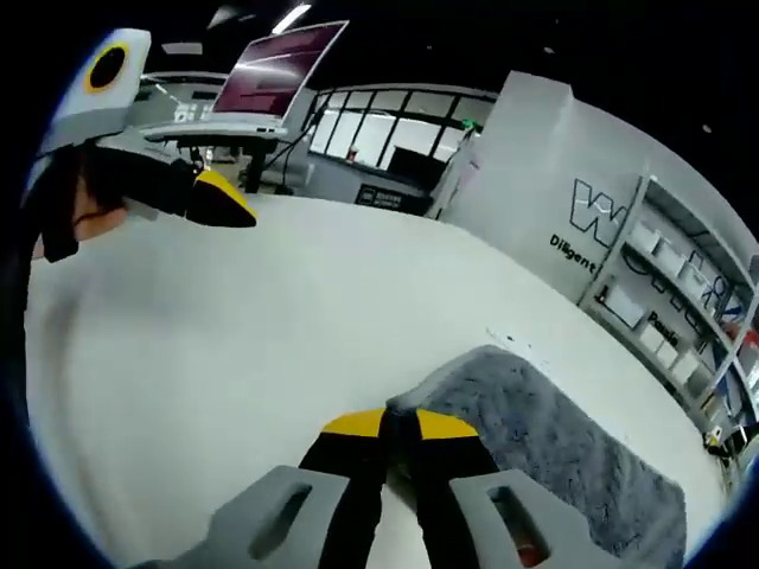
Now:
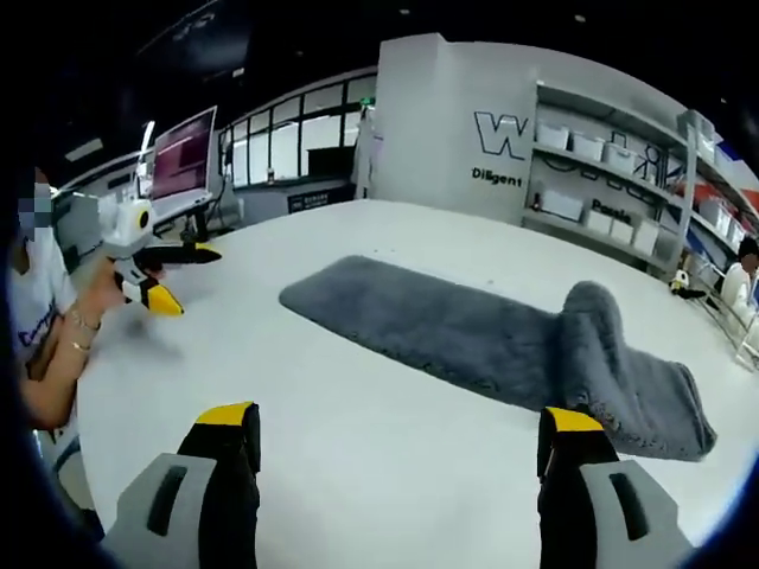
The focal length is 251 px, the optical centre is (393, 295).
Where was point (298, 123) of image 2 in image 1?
[395, 118]
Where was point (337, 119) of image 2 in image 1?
[436, 128]
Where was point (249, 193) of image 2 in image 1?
[323, 162]
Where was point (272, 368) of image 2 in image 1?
out of view
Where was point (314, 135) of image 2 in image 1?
[407, 135]
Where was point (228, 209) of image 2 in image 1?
[295, 167]
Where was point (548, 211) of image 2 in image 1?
[610, 308]
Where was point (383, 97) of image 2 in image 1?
[493, 127]
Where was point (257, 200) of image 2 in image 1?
[328, 173]
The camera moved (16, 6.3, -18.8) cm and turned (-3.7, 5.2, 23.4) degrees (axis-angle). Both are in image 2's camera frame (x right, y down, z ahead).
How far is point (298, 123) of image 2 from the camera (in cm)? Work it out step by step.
In image 1: (395, 118)
Lens distortion: too large to triangulate
Depth ≈ 341.6 cm
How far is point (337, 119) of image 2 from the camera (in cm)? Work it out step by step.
In image 1: (436, 128)
Lens distortion: too large to triangulate
Depth ≈ 309.6 cm
